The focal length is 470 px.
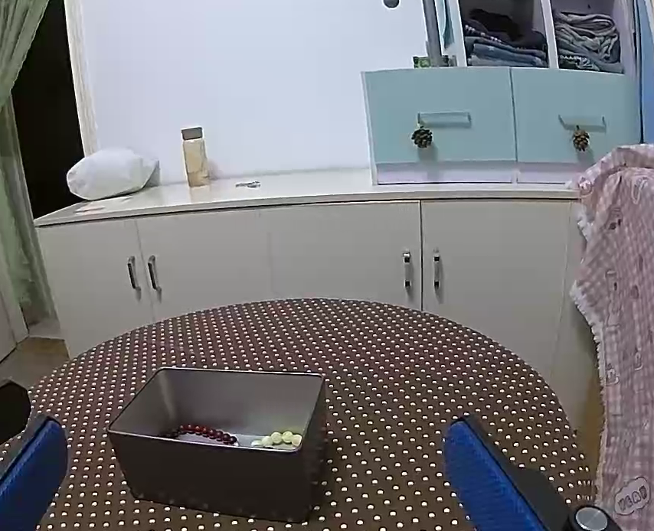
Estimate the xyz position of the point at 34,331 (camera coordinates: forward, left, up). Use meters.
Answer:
(2.241, 1.609, -0.358)

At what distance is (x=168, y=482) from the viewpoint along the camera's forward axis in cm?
29.1

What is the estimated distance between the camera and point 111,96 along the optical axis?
1595 mm

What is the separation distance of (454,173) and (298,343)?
2.518 feet

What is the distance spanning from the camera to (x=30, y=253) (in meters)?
2.26

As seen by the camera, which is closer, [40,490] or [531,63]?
[40,490]

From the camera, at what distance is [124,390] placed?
45.6cm

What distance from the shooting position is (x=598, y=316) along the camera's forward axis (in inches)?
39.87

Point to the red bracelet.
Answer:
(207, 434)

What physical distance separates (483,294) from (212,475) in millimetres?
955

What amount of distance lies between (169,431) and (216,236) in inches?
33.73

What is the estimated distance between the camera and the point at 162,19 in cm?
146.7

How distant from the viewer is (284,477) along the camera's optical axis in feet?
0.91

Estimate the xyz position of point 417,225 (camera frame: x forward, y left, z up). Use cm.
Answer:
(109.8, -21.4, 9.4)

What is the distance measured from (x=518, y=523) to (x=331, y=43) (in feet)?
5.05

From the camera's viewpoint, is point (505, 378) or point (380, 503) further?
point (505, 378)

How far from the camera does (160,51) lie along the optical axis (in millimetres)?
1509

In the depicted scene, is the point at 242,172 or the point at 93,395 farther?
the point at 242,172
